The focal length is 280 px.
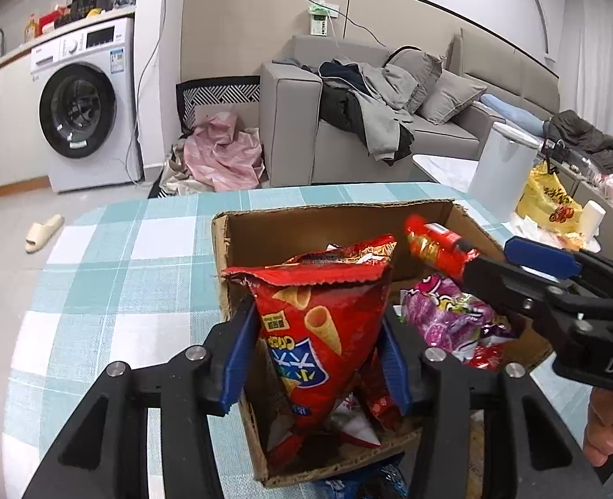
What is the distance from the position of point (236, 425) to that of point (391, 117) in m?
1.618

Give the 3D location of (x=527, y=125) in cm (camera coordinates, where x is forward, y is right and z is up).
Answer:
(178.1, 203.0, 109.4)

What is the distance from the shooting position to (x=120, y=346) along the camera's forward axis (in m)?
0.236

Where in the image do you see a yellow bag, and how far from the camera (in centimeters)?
(547,201), 69.6 centimeters

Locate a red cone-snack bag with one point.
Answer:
[319, 320]

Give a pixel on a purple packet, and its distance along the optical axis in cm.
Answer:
(452, 311), 16.0 cm

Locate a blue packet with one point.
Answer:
[370, 489]

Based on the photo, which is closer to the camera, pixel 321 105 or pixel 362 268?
pixel 362 268

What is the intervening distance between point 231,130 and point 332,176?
2.951 feet

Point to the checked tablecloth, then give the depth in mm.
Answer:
(142, 261), 332 mm

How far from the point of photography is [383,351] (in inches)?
3.68

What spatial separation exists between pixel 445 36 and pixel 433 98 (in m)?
1.175

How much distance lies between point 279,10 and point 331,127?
1.348m

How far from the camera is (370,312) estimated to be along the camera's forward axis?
3.69 inches

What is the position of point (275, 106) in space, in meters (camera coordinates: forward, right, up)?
(1.360, -0.174, 0.764)

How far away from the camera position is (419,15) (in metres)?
1.801

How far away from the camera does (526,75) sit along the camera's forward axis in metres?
2.089

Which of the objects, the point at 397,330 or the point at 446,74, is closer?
the point at 397,330

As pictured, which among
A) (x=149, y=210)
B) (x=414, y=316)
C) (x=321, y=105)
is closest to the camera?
(x=414, y=316)

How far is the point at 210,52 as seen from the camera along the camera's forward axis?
185.6 centimetres

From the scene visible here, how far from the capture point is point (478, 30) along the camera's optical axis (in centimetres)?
186.3

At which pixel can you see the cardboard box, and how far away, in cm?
[324,210], 23.3 cm

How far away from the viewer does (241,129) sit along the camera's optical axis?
2.145m
